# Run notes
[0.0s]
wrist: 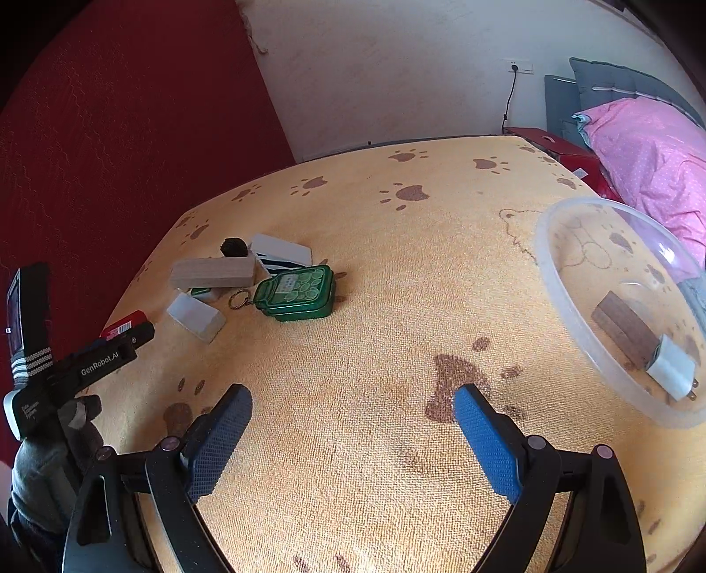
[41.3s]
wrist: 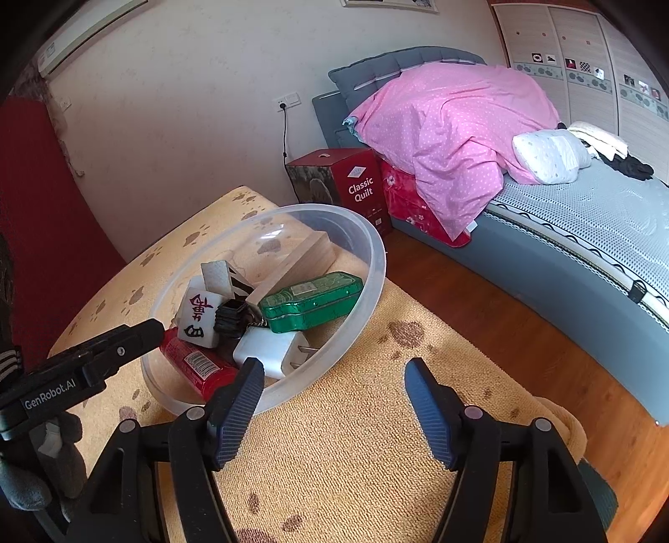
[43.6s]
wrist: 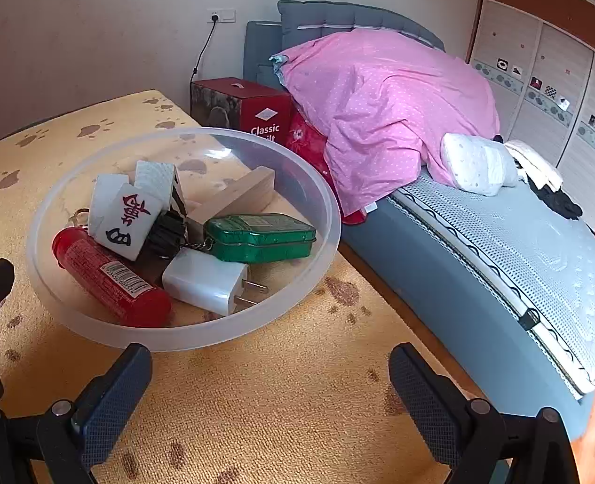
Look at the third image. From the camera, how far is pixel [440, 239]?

approximately 902 mm

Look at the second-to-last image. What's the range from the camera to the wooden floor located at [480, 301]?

approximately 947 mm

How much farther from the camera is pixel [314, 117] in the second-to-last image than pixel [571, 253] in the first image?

1217 mm

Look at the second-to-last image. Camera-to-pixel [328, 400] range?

approximately 144 mm

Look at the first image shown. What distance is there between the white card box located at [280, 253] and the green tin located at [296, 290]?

approximately 55 mm

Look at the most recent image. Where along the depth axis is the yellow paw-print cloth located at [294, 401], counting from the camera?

approximately 132 mm

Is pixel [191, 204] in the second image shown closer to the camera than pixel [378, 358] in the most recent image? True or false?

false

